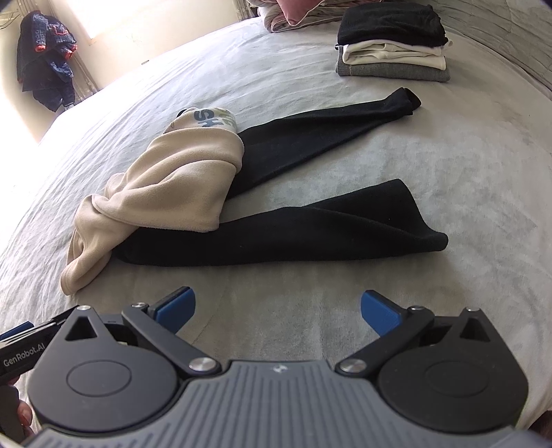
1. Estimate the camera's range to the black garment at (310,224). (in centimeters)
about 19.6 cm
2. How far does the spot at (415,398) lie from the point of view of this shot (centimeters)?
about 4.1 cm
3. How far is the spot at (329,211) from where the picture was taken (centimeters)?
about 19.2 cm
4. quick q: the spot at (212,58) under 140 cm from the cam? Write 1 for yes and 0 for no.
1
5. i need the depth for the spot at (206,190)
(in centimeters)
about 20.7 cm
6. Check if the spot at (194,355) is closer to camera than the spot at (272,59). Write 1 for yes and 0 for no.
1
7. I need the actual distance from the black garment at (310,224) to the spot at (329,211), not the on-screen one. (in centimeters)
about 1.7 cm
